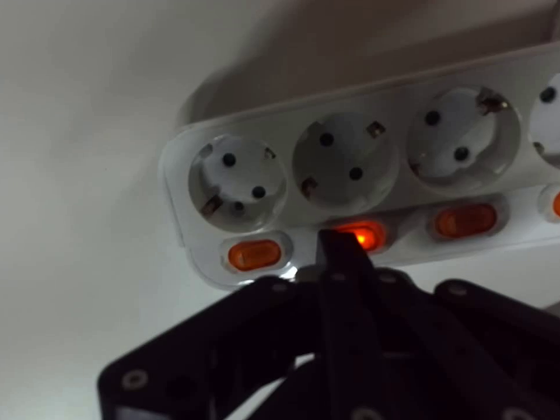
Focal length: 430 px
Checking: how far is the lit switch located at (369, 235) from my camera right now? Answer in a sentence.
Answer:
That's 172 millimeters.
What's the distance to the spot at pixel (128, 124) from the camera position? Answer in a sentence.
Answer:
Its depth is about 202 millimeters.
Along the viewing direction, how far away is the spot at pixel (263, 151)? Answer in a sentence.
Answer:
The camera is 178 millimeters from the spot at pixel (263, 151).
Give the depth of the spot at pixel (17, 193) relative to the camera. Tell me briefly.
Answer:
Approximately 213 millimeters.
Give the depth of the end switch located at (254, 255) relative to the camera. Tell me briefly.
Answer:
Approximately 178 millimeters.
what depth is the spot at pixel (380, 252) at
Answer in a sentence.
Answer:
The camera is 174 millimeters from the spot at pixel (380, 252).
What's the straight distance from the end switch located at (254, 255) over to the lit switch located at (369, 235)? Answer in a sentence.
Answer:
It's about 47 millimeters.
